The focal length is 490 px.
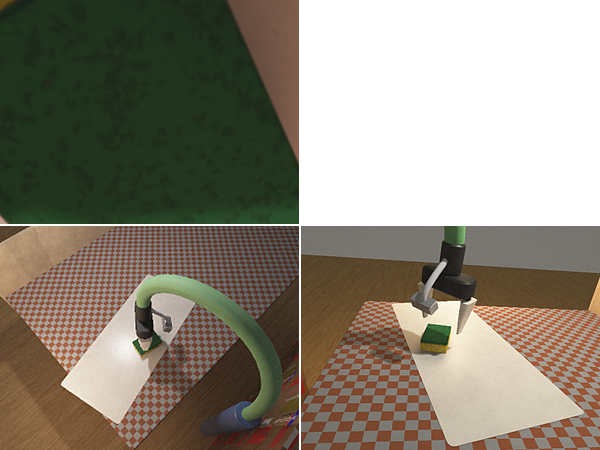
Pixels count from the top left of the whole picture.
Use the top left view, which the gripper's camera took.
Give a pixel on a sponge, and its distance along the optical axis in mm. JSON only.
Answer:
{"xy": [124, 132], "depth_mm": 104}

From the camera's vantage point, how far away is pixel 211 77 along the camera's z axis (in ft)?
0.330

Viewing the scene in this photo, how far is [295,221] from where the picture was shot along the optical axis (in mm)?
123

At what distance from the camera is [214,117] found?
0.105 meters

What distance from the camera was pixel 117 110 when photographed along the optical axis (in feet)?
0.331

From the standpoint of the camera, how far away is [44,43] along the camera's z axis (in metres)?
0.092
